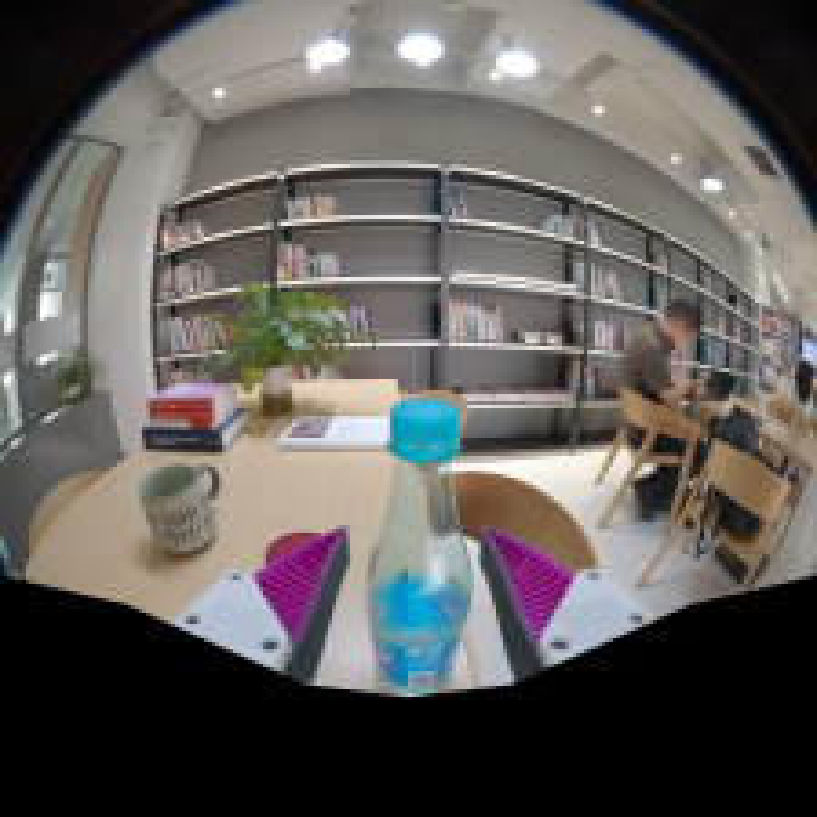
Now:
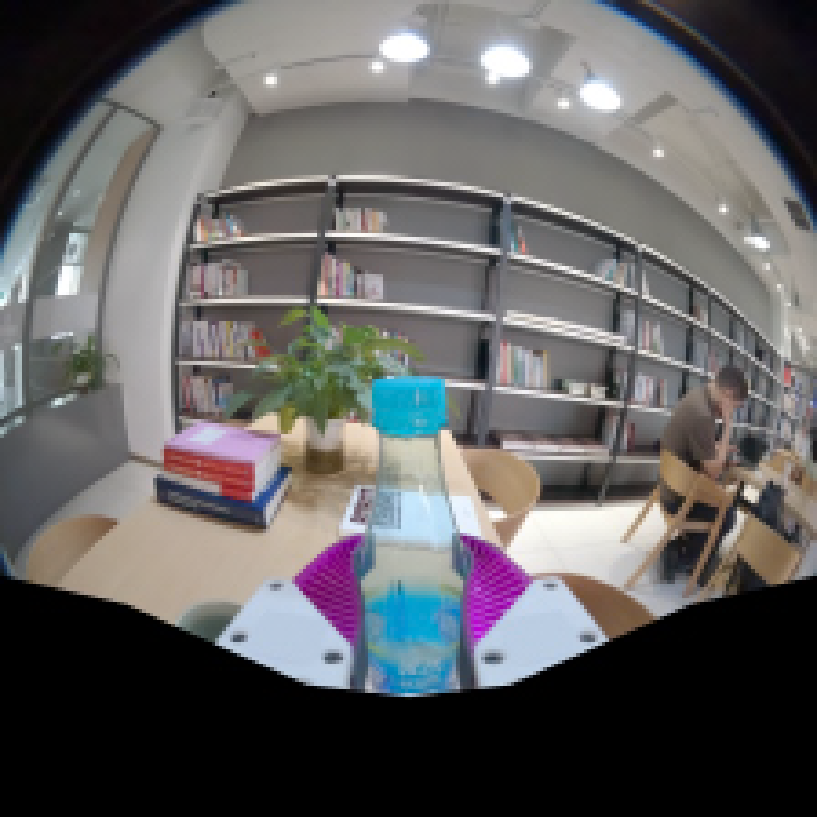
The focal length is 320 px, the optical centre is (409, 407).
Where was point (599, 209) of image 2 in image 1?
[542, 169]
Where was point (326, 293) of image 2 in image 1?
[284, 276]
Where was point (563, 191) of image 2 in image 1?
[504, 156]
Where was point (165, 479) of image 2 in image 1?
[150, 427]
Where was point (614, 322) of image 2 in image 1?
[567, 273]
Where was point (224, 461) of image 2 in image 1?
[191, 401]
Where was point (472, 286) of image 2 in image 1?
[420, 253]
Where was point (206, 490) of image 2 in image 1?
[179, 428]
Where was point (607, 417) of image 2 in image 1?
[569, 365]
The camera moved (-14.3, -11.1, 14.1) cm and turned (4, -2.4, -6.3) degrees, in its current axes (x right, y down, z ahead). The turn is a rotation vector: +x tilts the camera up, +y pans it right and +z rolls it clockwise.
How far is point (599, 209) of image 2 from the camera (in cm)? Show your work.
Match in image 1: (542, 169)
Lens distortion: too large to triangulate
Estimated depth ≈ 184.9 cm
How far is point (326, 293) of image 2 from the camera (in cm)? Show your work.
Match in image 1: (284, 276)
Lens distortion: too large to triangulate
Estimated depth ≈ 179.4 cm
